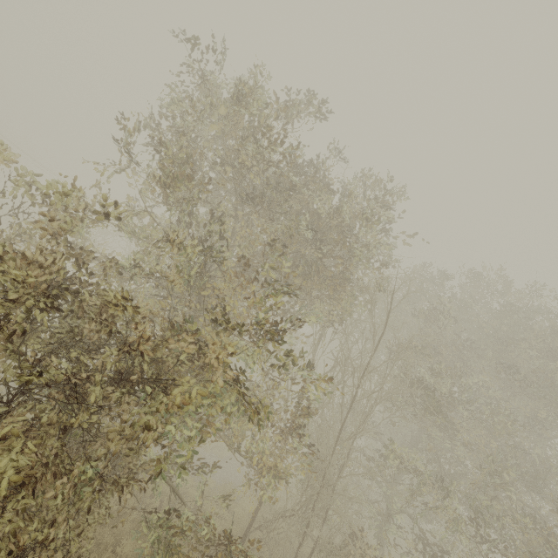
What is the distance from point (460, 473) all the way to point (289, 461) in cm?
1813

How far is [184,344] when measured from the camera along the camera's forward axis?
378 cm

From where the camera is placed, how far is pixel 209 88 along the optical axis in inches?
265

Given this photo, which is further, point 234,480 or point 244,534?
point 234,480

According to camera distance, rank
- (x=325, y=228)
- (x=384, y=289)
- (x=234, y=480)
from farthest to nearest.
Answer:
1. (x=234, y=480)
2. (x=325, y=228)
3. (x=384, y=289)

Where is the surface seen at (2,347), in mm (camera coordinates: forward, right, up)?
(3359, -3333, -824)

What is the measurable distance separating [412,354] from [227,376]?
9979 millimetres

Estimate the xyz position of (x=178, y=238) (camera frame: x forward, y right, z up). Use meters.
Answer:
(3.82, -1.38, 0.56)

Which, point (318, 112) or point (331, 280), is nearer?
point (318, 112)

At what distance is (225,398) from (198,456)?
14513 mm

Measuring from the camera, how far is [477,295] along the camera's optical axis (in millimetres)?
14766

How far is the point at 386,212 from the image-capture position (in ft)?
23.9

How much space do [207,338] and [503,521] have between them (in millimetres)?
12198

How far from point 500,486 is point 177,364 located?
1279 centimetres

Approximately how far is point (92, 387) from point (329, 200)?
6.50 metres

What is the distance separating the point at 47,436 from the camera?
415 cm

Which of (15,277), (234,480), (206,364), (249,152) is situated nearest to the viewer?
(15,277)

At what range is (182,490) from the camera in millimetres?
11312

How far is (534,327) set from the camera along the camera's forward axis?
37.4 feet

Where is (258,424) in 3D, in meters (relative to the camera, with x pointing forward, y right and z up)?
(4.22, -0.31, -2.20)

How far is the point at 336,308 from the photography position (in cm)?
851

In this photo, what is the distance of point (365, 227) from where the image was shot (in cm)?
727

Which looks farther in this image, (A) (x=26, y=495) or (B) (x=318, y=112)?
(B) (x=318, y=112)
